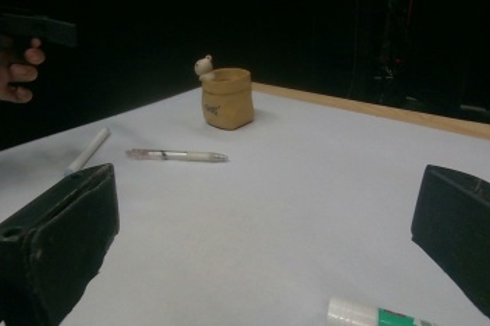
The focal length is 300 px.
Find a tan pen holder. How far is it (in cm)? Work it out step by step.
Position in the image: (226, 99)
Opposite edges: (228, 68), (228, 128)
Apparent span = 128 - 68 = 60 px
Physical span ≈ 9.7 cm
Distance from the camera = focal length * physical span / apparent span = 300 * 9.7 / 60 = 48.5 cm
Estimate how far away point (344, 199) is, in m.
0.29
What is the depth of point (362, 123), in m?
0.43
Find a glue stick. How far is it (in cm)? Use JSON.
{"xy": [355, 311], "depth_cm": 16.4}
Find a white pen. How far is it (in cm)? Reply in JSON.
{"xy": [138, 153], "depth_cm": 41.7}
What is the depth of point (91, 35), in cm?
99.6
